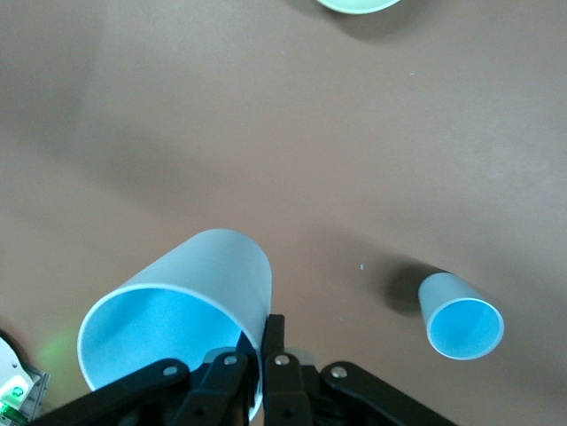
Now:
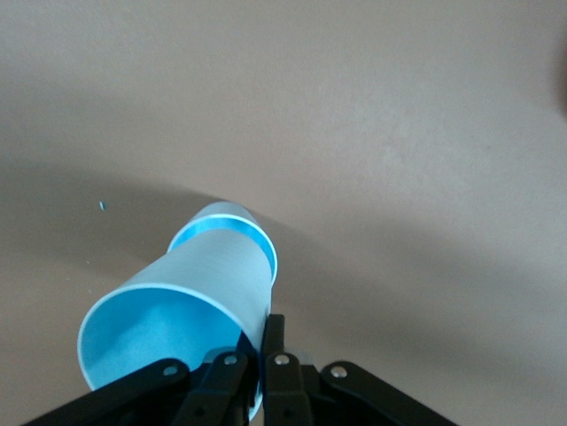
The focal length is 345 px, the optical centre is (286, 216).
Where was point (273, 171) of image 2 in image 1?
[485, 255]
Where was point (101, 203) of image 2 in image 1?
[362, 265]
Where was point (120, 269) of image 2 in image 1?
[363, 307]
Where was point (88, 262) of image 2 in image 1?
[344, 300]
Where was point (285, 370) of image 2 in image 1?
on the gripper
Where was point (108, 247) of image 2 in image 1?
[359, 292]
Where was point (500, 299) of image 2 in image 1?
out of view
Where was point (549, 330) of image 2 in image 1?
out of view
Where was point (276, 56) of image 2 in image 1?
[504, 179]
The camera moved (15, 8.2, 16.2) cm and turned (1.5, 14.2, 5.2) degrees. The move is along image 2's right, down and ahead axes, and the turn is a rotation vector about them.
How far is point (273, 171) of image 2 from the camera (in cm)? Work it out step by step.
Same point in image 1: (485, 255)
Lens distortion: small
Corrected for the turn = (485, 255) rotated by (-1.5, -14.2, -5.2) degrees = (387, 247)
Shift in x = 387 − 273 = 114 px
Pixels from centre = 387 − 286 = 101 px
Depth = (focal length × move right − pixels from centre × move ahead) ÷ shift = (345 × 15 − 101 × 16.2) ÷ 114 = (5175 − 1636.2) ÷ 114 = 3538.8 ÷ 114 = 31.0 cm
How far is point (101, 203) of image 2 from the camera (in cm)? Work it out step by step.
Same point in image 1: (362, 265)
Lens distortion: small
Corrected for the turn = (362, 265) rotated by (-1.5, -14.2, -5.2) degrees = (280, 270)
Shift in x = 280 − 101 = 179 px
Pixels from centre = 280 − 286 = -6 px
Depth = (focal length × move right − pixels from centre × move ahead) ÷ shift = (345 × 15 − (-6) × 16.2) ÷ 179 = (5175 − (-97.2)) ÷ 179 = 5272.2 ÷ 179 = 29.5 cm
